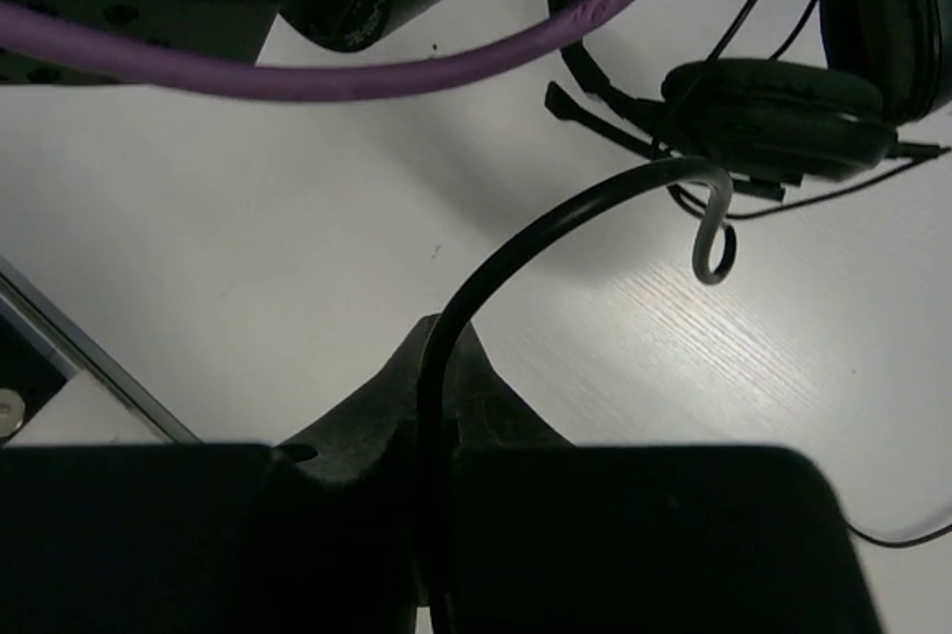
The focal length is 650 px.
Input: Is the 3 centimeters opening of the gripper too small for the earcup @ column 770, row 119? Yes or no?
Output: Yes.
Input: In the camera image, is the headphones up or down from the earcup?
Output: Up.
